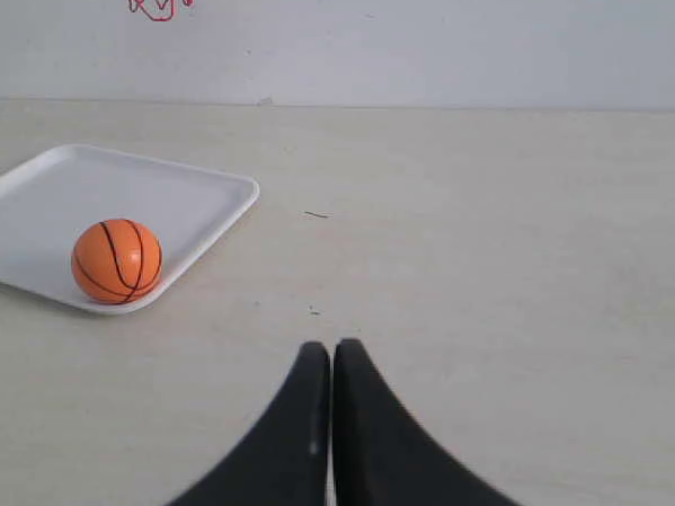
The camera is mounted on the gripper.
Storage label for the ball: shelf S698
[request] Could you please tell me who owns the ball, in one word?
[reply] Unknown
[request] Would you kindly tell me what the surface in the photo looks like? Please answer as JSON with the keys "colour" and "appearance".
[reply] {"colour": "light beige", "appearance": "flat and wood-like"}
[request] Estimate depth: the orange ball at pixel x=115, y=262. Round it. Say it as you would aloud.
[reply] thirty-seven centimetres
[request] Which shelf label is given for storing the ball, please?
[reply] Shelf S698
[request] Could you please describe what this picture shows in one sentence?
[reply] A small orange ball with black lines sits in a shallow white tray on a pale wooden-looking surface, with a dark two-fingered gripper at the bottom of the view.
